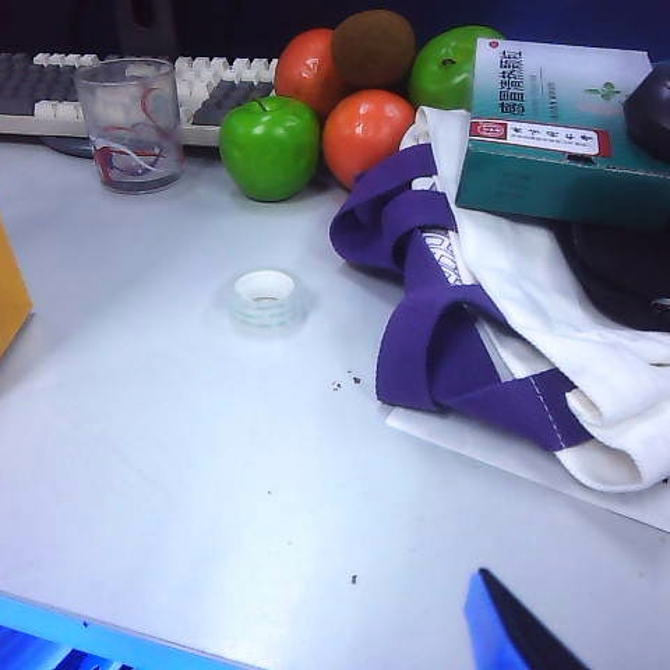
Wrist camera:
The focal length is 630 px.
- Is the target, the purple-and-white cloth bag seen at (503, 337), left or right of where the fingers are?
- For the purple-and-white cloth bag seen at (503, 337), it's right.
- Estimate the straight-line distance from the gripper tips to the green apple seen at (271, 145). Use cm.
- roughly 41.5 centimetres
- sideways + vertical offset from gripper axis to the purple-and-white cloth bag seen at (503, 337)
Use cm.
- To center the purple-and-white cloth bag seen at (503, 337) on the tool axis, the gripper moves 10.2 centimetres to the right and 7.0 centimetres down.
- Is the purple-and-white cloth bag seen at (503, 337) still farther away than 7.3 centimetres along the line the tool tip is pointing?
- Yes
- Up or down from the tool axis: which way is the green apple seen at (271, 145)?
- For pointing at the green apple seen at (271, 145), the required vertical shift in gripper coordinates is down.
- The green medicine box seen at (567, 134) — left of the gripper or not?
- No
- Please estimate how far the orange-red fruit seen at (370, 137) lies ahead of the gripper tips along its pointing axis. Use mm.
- That'd be 410 millimetres.
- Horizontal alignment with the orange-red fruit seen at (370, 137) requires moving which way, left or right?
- Right, judging by the image.
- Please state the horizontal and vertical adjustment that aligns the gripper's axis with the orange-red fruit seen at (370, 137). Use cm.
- The in-plane displacement from the gripper axis to the orange-red fruit seen at (370, 137) amounts to 6.1 centimetres to the right and 3.9 centimetres down.
